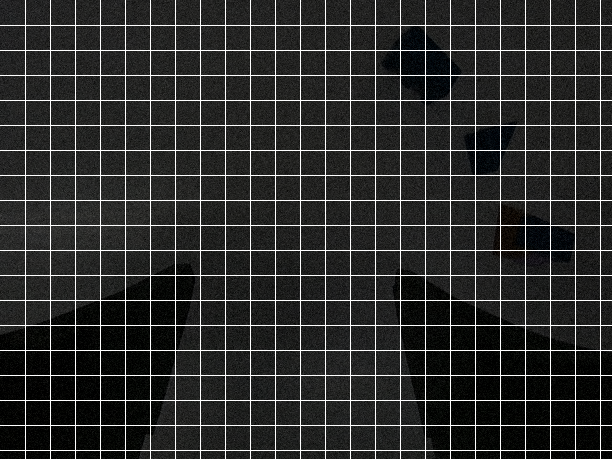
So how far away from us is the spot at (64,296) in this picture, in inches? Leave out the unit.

9.8

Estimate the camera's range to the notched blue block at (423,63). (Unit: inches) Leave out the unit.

12.3

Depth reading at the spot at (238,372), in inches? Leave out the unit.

11.4

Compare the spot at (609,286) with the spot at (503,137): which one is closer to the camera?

spot at (503,137)

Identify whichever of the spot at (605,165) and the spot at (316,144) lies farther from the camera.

spot at (605,165)

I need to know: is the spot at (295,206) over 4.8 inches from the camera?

yes

